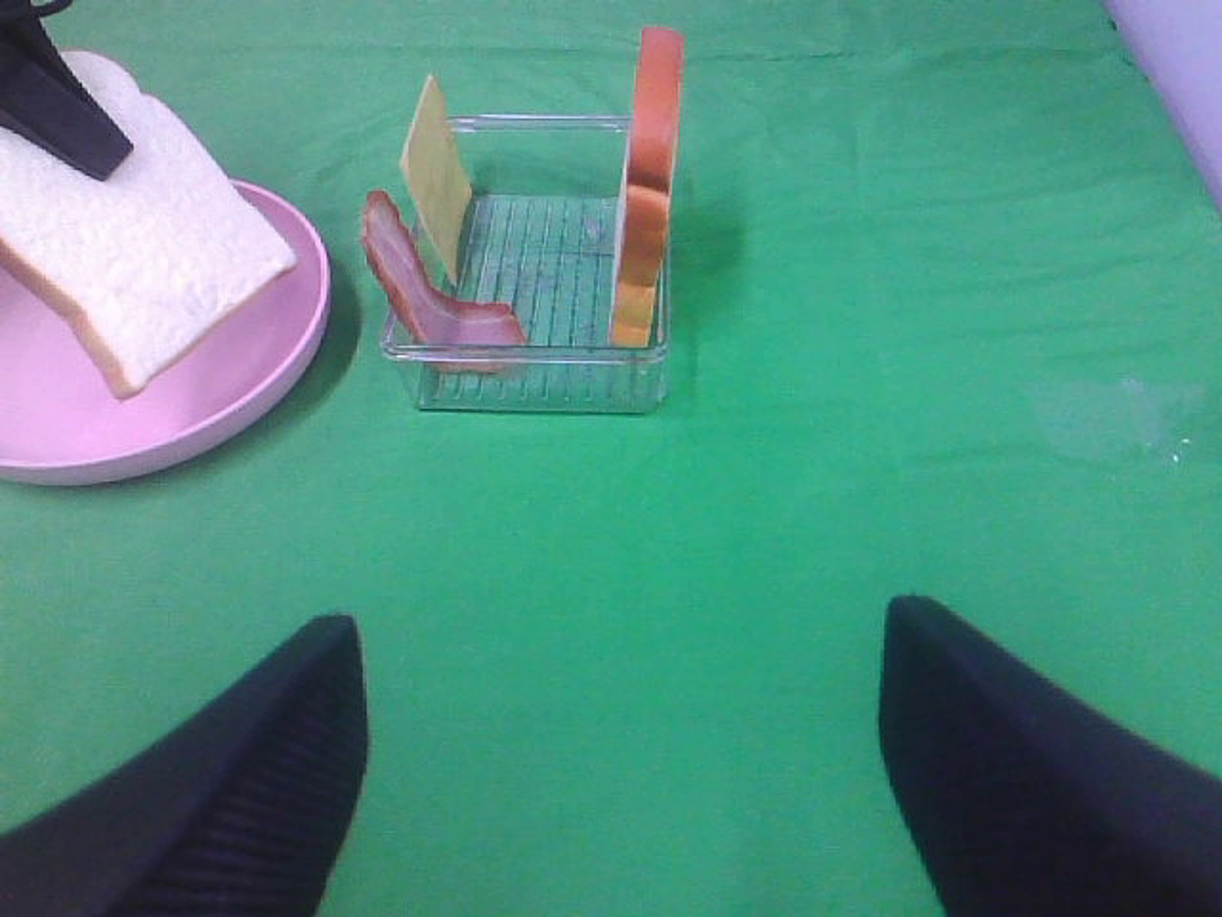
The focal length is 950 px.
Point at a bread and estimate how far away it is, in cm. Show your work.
Position in the image: (146, 253)
Opposite edges: (30, 289), (198, 142)
Size in the image = sqrt((198 - 30)**2 + (289 - 142)**2) = 223 px
Real size ~ 10.0 cm
Distance = focal length * real size / size in the image = 950 * 10.0 / 223 = 42.6 cm
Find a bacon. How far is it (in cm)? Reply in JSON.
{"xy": [434, 316], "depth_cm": 48.9}
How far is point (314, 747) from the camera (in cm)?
10.0
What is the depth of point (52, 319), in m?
0.501
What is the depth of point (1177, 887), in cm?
6.3
